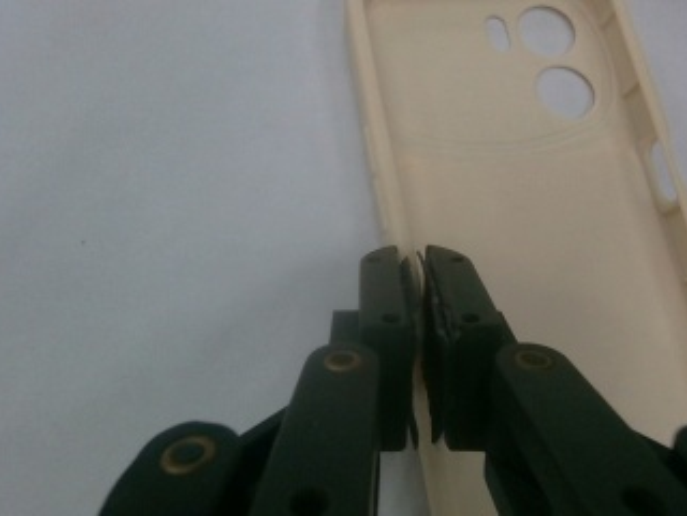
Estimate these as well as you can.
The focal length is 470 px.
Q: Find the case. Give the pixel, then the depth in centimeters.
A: (546, 216), 11 cm
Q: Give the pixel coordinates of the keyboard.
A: I can't tell, because I don't see any keyboard.
